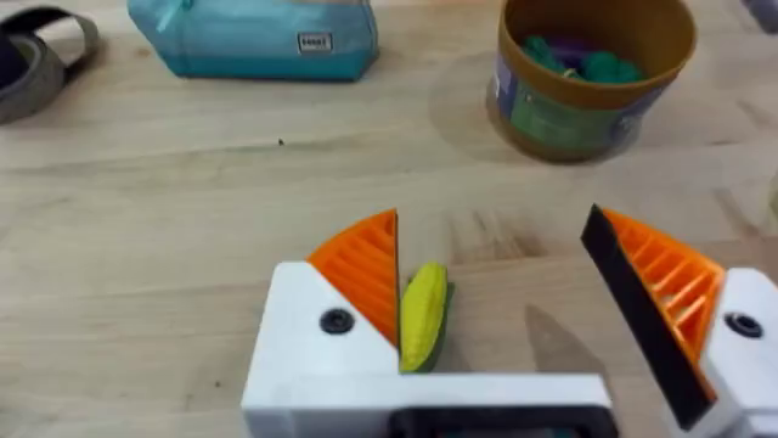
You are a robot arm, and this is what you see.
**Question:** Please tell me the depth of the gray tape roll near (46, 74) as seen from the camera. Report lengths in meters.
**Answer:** About 0.307 metres.

